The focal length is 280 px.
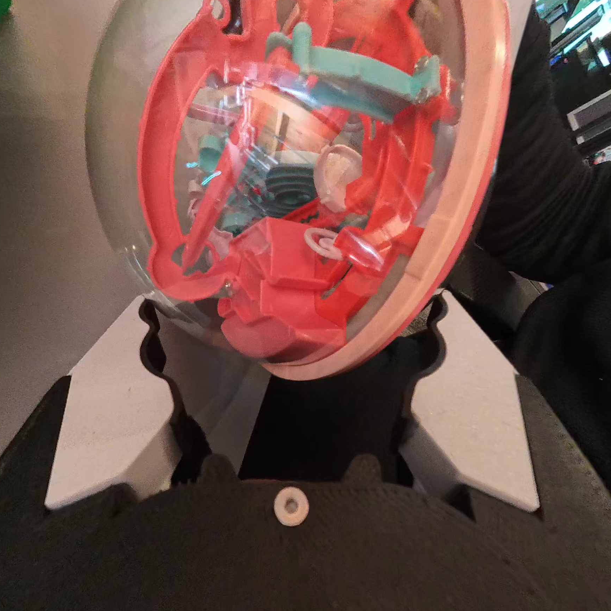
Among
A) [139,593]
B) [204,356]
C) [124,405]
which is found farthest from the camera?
[204,356]

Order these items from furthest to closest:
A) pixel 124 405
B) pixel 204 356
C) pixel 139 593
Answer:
pixel 204 356 → pixel 124 405 → pixel 139 593

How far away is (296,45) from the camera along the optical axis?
0.077 meters

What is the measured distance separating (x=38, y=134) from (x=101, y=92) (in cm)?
10.8

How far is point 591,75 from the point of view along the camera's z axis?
152.5 centimetres

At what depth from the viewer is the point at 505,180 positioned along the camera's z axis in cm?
28.3

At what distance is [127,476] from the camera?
0.180 ft

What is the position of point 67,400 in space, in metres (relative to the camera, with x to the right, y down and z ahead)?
(-0.062, 0.025, 0.069)

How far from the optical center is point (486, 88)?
0.223 feet

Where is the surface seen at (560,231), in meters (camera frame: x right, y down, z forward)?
(0.258, -0.074, 0.302)

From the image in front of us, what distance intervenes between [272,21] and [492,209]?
0.992 ft

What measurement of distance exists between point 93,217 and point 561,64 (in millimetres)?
2639

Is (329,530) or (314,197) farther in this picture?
(314,197)

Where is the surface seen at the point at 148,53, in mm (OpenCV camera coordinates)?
(-47, -75, 84)

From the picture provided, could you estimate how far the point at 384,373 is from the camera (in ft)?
1.060

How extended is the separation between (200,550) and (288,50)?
11.2 cm

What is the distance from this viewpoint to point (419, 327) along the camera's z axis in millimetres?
446

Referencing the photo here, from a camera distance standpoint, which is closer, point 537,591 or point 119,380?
point 537,591

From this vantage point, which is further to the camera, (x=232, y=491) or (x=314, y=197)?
(x=314, y=197)

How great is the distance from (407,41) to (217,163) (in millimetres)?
59

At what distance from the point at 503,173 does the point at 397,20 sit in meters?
0.265

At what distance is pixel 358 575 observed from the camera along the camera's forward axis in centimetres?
4.1

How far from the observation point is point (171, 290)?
0.316ft
